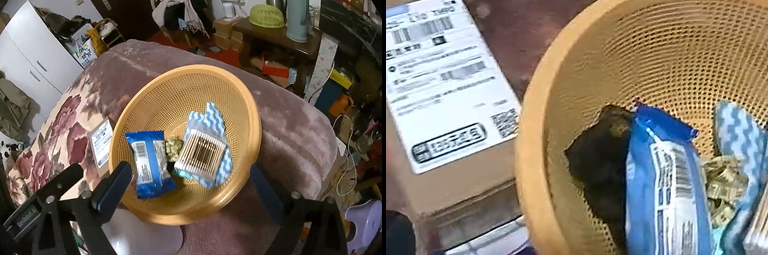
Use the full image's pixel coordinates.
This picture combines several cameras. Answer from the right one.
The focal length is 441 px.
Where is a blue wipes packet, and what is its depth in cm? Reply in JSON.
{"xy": [669, 215], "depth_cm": 22.0}
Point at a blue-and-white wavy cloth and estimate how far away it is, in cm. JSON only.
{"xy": [747, 130], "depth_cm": 34.2}
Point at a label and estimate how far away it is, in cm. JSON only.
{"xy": [433, 94], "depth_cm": 25.3}
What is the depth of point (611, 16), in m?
0.287
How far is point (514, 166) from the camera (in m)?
0.240
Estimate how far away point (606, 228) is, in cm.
27.2
